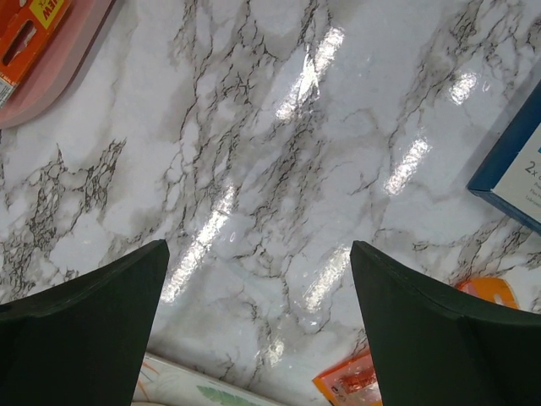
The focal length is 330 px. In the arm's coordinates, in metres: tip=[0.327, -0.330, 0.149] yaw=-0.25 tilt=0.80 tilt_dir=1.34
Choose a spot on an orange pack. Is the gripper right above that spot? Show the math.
Orange pack: pixel (29, 21)
Spot straight below the gripper: (269, 217)
Error right in the image ~ -0.158 m
Error up in the image ~ 0.137 m
Image right, in the arm's axes = (cos(yaw), sin(yaw)) = (cos(-0.25), sin(-0.25)) = (0.969, -0.247)
Image up, in the arm's axes = (-sin(yaw), cos(yaw)) = (0.247, 0.969)
Move = error right * image right + error up * image up = -0.158 * (0.969, -0.247) + 0.137 * (0.247, 0.969) = (-0.119, 0.172) m
Target = tip + move = (0.327, -0.330) + (-0.119, 0.172) = (0.208, -0.158) m
Distance to move = sqrt((-0.119)**2 + 0.172**2) = 0.209 m
Lined up (within 0.02 m)? 0.209 >= 0.02, so no
